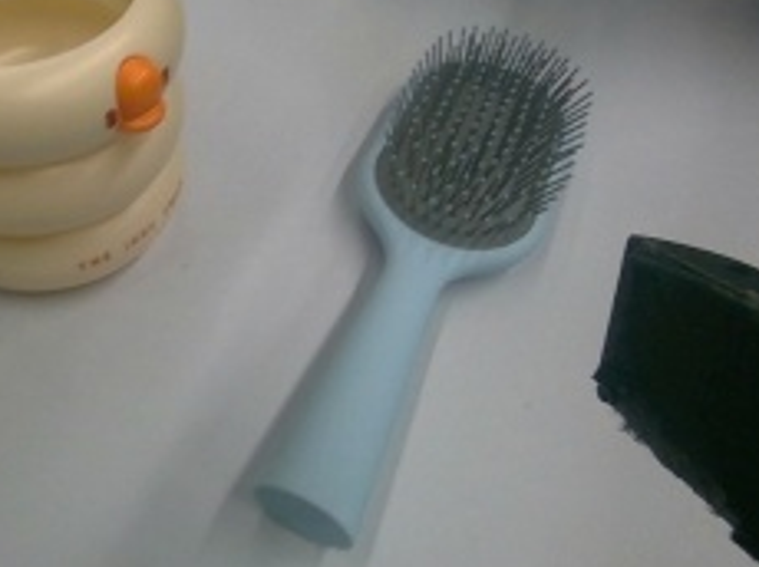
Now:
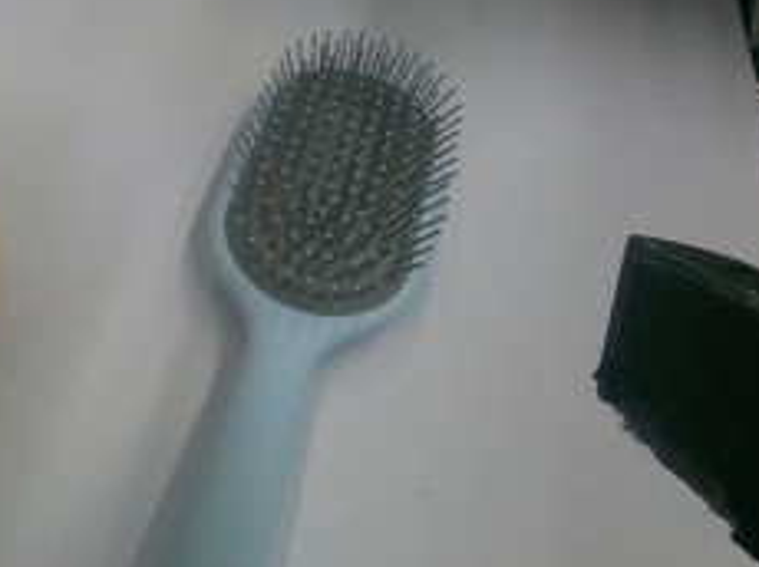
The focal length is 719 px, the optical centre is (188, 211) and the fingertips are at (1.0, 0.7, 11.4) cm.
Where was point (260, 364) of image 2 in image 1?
[394, 281]
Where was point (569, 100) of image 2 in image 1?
[698, 107]
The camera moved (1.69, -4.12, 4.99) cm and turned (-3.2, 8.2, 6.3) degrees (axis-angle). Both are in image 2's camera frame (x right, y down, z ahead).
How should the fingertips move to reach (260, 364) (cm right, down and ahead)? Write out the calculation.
In image 1: (394, 281)
Lens distortion: small
With the camera's turn undone = (394, 281) rotated by (3.2, -8.2, -6.3) degrees = (290, 222)
Parallax in y = 222 − 364 = -142 px
Pixels from centre = 222 − 211 = 11 px
Depth = (focal length × move down − pixels from centre × move ahead) ÷ parallax = (719 × (-4.12) − 11 × 4.99) ÷ (-142) = (-2962.28 − 54.89) ÷ (-142) = -3017.17 ÷ (-142) = 21.2 cm
Right of the camera = (x − centre x) × depth ÷ focal length = (260 − 188) × 21.2 ÷ 719 = 2.1 cm
Down from the camera = (y − centre y) × depth ÷ focal length = (364 − 211) × 21.2 ÷ 719 = 4.5 cm
From the fingertips = (right, down, depth) − fingertips = (2.1, 4.5, 21.2) − (1.0, 0.7, 11.4) = (1.1, 3.8, 9.8) cm
Between the fingers? no
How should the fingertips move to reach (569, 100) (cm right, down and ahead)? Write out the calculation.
In image 1: (698, 107)
Lens distortion: small
With the camera's turn undone = (698, 107) rotated by (3.2, -8.2, -6.3) degrees = (546, 30)
Parallax in y = 30 − 100 = -70 px
Pixels from centre = 30 − 211 = -181 px
Depth = (focal length × move down − pixels from centre × move ahead) ÷ parallax = (719 × (-4.12) − (-181) × 4.99) ÷ (-70) = (-2962.28 − (-903.19)) ÷ (-70) = -2059.09 ÷ (-70) = 29.4 cm
Right of the camera = (x − centre x) × depth ÷ focal length = (569 − 188) × 29.4 ÷ 719 = 15.6 cm
Down from the camera = (y − centre y) × depth ÷ focal length = (100 − 211) × 29.4 ÷ 719 = -4.5 cm
From the fingertips = (right, down, depth) − fingertips = (15.6, -4.5, 29.4) − (1.0, 0.7, 11.4) = (14.6, -5.2, 18.0) cm
Between the fingers? no
